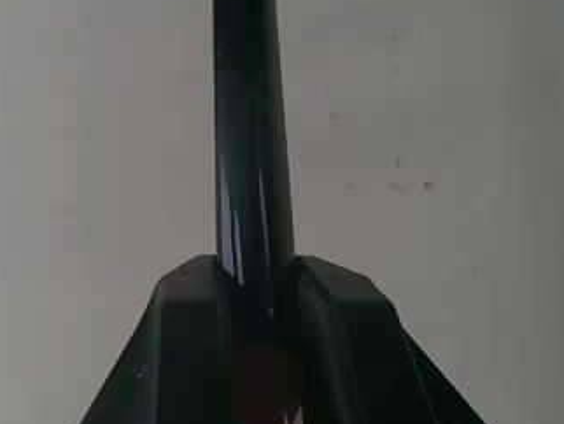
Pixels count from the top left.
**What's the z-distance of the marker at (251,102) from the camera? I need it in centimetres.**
10.2 centimetres

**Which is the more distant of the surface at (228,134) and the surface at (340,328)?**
the surface at (228,134)

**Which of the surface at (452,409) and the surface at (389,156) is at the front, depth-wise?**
the surface at (452,409)

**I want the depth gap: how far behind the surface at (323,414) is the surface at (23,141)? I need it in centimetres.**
12.5 centimetres

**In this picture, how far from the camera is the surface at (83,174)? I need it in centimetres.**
18.7 centimetres

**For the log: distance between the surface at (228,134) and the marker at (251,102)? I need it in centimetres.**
0.6 centimetres

